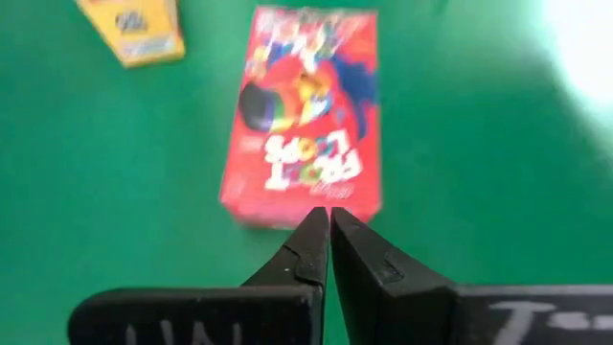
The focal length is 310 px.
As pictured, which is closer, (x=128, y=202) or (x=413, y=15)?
(x=128, y=202)

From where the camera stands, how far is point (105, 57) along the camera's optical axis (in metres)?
0.23

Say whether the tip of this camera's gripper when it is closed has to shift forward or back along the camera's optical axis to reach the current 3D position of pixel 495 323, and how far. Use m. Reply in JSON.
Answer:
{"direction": "back", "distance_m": 0.074}

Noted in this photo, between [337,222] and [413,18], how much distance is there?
0.703 ft

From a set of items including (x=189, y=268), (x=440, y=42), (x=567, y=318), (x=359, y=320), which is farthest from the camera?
(x=440, y=42)

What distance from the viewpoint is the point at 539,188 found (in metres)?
0.18

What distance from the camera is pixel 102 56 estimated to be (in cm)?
23.1

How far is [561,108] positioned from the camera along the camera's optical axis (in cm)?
20.7

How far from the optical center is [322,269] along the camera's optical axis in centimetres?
6.6

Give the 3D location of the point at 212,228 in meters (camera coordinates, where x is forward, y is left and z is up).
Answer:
(0.179, 0.053, -0.033)

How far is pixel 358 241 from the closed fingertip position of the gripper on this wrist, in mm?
31

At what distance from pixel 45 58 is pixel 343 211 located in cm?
26.0

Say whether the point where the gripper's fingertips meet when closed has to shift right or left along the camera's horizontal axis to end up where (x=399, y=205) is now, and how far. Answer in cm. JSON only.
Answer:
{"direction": "right", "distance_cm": 4.5}

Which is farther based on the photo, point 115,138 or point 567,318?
point 115,138

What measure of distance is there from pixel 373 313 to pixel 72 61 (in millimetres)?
272

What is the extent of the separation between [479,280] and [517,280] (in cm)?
2.0

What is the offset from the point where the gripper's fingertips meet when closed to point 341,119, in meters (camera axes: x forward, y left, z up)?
(0.048, -0.008, 0.044)

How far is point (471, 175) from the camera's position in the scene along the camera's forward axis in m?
0.19

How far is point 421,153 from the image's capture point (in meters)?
0.20

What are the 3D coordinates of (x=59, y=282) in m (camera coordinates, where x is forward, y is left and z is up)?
(0.168, 0.133, -0.061)

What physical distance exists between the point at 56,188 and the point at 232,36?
156 mm

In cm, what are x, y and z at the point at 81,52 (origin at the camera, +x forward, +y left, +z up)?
(23.2, 16.7, 8.8)

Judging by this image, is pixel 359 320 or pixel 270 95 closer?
pixel 359 320

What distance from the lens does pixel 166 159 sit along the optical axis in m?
0.20

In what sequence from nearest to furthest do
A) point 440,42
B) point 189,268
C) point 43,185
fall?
point 189,268
point 43,185
point 440,42

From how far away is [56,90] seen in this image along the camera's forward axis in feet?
0.72

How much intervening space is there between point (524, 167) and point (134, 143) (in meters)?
0.25
